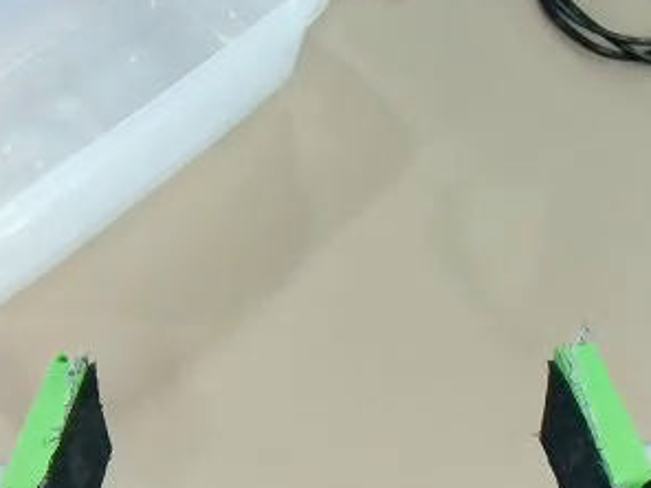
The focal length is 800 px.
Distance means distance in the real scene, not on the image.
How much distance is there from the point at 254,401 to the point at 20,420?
145 mm

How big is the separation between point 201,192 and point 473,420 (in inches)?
9.19

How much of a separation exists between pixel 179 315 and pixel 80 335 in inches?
2.54

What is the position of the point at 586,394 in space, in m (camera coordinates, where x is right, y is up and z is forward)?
(0.042, -0.025, 0.123)

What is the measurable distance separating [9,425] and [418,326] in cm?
26.5

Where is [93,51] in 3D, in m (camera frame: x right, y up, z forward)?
(-0.173, 0.140, 0.562)

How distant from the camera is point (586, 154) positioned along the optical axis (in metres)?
0.571

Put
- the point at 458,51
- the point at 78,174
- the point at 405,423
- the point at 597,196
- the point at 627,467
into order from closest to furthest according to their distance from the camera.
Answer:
1. the point at 627,467
2. the point at 78,174
3. the point at 405,423
4. the point at 597,196
5. the point at 458,51

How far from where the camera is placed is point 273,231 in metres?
0.526

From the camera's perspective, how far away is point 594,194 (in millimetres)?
558

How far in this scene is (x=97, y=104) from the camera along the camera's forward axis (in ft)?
1.786

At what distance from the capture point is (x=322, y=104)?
0.570 m

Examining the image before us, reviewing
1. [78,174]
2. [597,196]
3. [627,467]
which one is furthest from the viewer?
[597,196]

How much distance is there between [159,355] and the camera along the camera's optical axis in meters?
0.486

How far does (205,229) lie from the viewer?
0.523 metres

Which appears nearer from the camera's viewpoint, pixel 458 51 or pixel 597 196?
pixel 597 196

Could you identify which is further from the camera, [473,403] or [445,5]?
[445,5]

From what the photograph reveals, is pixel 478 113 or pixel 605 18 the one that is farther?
pixel 605 18

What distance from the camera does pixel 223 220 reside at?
0.527 meters

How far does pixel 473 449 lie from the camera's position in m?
0.478

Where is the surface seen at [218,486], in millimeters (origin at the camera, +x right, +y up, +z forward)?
(-63, -145, 456)

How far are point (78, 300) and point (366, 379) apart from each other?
0.621 ft

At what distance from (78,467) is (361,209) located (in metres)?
0.424
